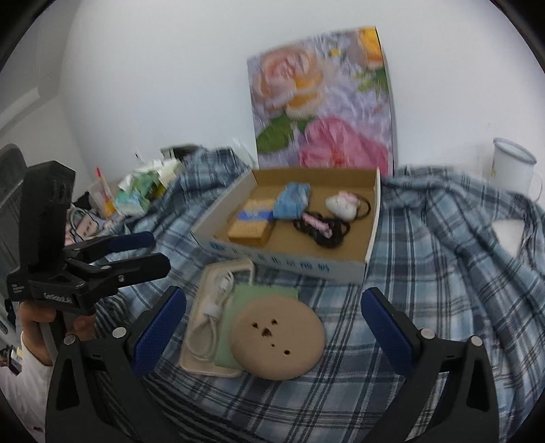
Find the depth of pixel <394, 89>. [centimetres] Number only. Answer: 29.6
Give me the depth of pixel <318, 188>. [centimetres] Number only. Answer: 35.0
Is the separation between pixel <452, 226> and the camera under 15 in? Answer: Yes
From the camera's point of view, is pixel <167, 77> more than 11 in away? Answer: Yes
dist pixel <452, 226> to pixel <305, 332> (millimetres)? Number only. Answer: 216
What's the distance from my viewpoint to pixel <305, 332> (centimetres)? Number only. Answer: 15.7
